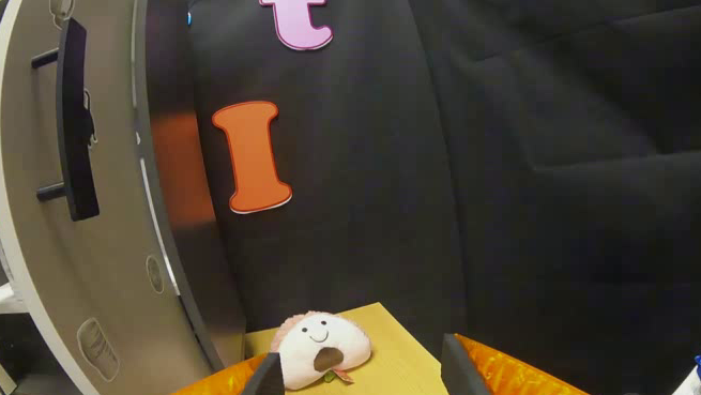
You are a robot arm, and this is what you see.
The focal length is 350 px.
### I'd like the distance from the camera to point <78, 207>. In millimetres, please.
approximately 161 mm

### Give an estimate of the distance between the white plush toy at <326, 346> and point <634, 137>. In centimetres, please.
approximately 88.3 cm

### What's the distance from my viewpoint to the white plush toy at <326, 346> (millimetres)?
approximately 636 mm

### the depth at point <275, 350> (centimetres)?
approximately 62.0 cm

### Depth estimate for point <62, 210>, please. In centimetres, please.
approximately 18.8 cm

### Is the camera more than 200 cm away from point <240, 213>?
no

